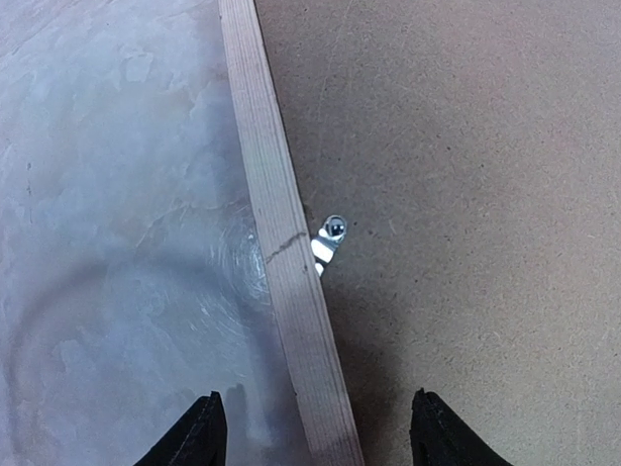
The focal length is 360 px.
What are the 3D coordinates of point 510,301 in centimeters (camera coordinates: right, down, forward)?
(7.2, 2.4, 11.3)

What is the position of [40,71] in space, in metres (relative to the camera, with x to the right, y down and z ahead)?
(-0.150, -0.090, 0.144)

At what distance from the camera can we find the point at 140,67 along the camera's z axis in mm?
142

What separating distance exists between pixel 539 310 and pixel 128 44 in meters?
0.217

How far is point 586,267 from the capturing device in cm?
11.3

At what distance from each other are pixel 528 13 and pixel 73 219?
24.3cm

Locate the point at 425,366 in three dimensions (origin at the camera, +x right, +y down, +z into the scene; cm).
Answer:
(3.8, 4.4, 10.9)

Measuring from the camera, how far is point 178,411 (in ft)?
0.373

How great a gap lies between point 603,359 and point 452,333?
75 millimetres

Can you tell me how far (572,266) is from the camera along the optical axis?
0.114 metres

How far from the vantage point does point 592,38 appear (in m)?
0.141

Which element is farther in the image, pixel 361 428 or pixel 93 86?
pixel 93 86

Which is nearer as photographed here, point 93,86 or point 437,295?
point 437,295

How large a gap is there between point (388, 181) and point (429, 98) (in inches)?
1.62

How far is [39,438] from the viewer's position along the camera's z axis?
10.8 cm

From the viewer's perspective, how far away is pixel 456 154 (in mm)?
125

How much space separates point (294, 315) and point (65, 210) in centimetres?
10.9

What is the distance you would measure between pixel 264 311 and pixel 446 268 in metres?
0.065

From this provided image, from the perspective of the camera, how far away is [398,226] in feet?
0.394

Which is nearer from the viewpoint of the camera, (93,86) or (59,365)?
(59,365)

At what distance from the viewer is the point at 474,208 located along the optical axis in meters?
0.120
